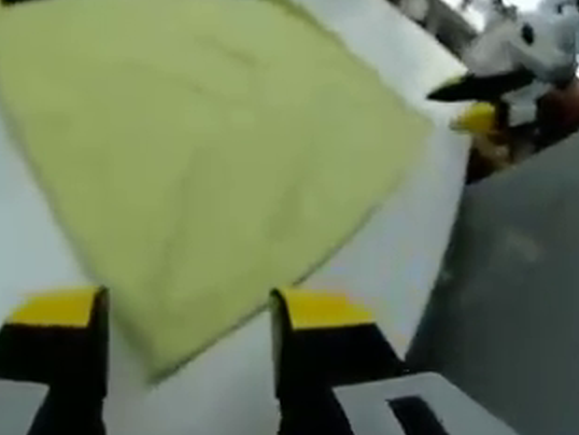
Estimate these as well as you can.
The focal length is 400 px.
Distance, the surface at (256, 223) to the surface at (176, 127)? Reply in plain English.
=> distance from the surface at (256, 223) to the surface at (176, 127) is roughly 2.6 inches
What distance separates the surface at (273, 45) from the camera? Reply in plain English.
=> The range from the camera to the surface at (273, 45) is 12.5 inches.
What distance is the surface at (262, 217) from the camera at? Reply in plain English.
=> The distance from the camera to the surface at (262, 217) comes out to 7.9 inches.
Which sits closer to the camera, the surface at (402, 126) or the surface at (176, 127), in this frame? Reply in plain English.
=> The surface at (402, 126) and the surface at (176, 127) differ in depth, and the closer of them is the surface at (176, 127).
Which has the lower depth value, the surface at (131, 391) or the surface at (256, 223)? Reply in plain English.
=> Checking the surface at (131, 391) against the surface at (256, 223), the one with less depth is the surface at (131, 391).
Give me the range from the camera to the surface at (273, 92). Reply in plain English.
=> As far as I can tell, the surface at (273, 92) is 10.7 inches from the camera.
